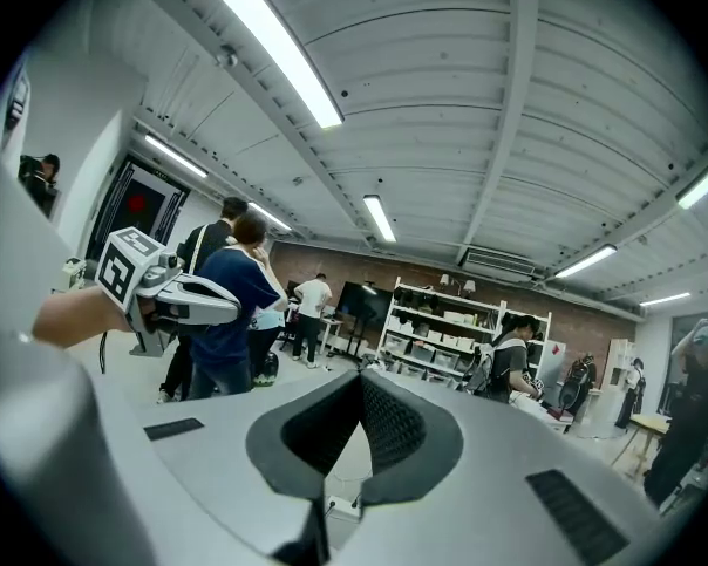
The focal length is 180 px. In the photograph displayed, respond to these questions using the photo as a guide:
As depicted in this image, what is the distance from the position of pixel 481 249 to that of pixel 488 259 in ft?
1.18

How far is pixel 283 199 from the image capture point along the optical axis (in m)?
3.77

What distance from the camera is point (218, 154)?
231.7cm

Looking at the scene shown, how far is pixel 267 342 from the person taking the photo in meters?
1.77

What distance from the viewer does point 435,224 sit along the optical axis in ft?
9.64

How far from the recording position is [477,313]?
327.5 cm

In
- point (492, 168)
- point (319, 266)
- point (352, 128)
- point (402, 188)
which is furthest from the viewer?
point (319, 266)

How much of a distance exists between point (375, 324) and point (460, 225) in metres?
2.73

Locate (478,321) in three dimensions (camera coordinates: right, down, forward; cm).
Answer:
(252.2, 78.2, 310.3)

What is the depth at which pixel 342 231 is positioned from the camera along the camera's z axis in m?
4.54

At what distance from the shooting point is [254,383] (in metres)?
1.81

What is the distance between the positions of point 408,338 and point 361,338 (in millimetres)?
1163

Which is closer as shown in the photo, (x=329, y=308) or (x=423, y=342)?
(x=423, y=342)

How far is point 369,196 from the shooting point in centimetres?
213.0

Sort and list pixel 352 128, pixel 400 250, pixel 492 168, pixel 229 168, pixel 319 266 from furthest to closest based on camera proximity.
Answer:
pixel 319 266, pixel 400 250, pixel 229 168, pixel 352 128, pixel 492 168

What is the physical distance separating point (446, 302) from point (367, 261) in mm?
2212

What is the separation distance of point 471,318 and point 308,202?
4.08m

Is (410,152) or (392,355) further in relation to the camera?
(392,355)

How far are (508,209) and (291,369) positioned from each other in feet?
13.33

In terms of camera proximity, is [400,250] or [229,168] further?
[400,250]

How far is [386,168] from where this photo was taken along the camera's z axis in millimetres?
2036

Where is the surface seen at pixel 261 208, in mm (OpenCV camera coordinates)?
(-2112, -1720, 3661)

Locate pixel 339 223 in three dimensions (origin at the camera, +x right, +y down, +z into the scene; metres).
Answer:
(-0.364, -1.476, 4.256)
